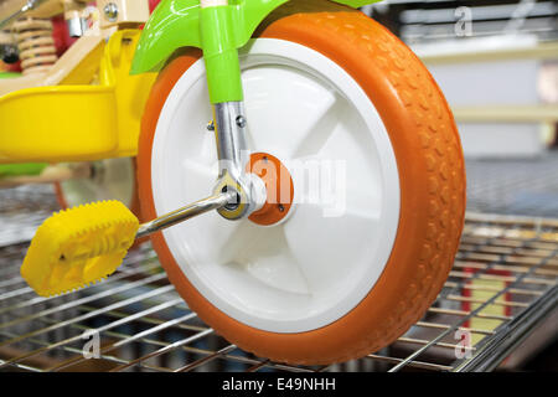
Q1. Longest visible extent of the orange hub cap?
a) 15.6 cm
b) 2.5 cm
c) 4.6 cm
d) 8.5 cm
A1. c

Q2. How far from the camera would you say the orange hub cap is?
a) 65.4 cm
b) 453.4 cm
c) 237.8 cm
d) 124.7 cm
A2. a

Q3. The white wheel rim located at x=308, y=240 — how wide is it in reality?
a) 13.3 cm
b) 19.9 cm
A3. b

Q4. Is the width of the yellow pedal above 8.4 cm?
a) Yes
b) No
A4. b

Q5. Work out how far the yellow pedal is from the camera's viewpoint.
a) 127.8 cm
b) 265.9 cm
c) 553.4 cm
d) 61.4 cm
A5. d

